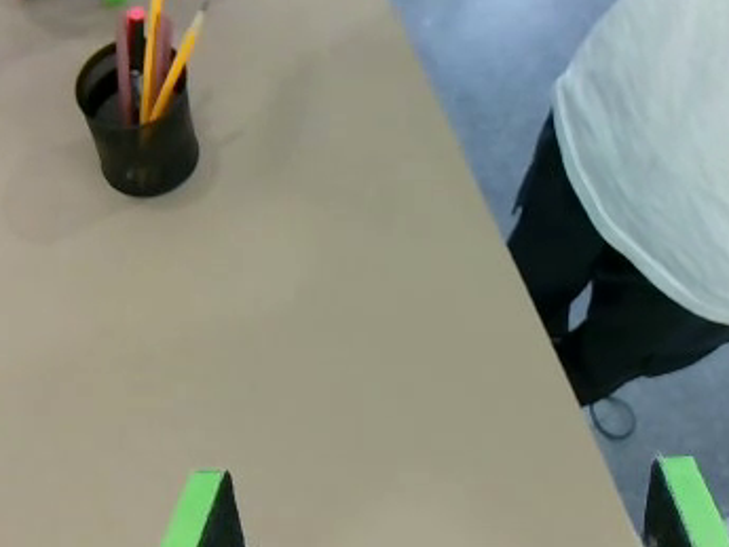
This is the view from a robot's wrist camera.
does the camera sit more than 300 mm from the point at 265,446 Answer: Yep
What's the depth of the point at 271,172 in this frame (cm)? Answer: 61.4 cm or so.
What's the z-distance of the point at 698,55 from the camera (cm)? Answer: Depth: 53.8 cm.
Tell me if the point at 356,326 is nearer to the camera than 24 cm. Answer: Nope
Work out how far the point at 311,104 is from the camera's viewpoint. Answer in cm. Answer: About 64.4 cm from the camera.
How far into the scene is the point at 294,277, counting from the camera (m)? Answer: 0.579 m, roughly.
